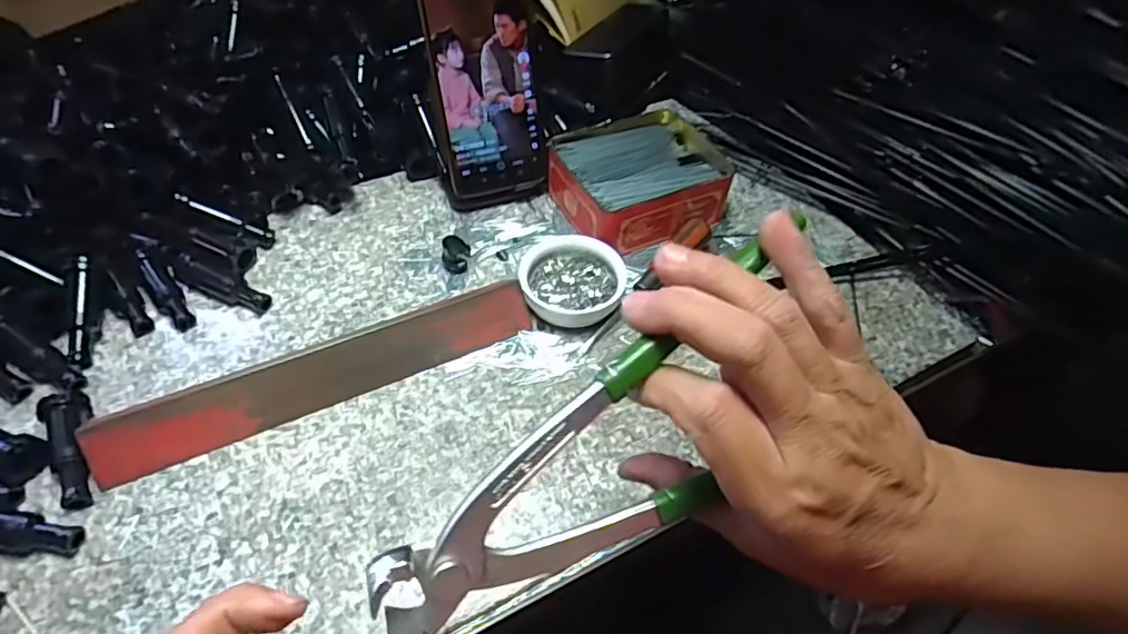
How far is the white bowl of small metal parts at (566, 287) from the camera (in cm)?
43.4
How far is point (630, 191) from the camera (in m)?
0.476
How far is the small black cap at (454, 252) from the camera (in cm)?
45.1
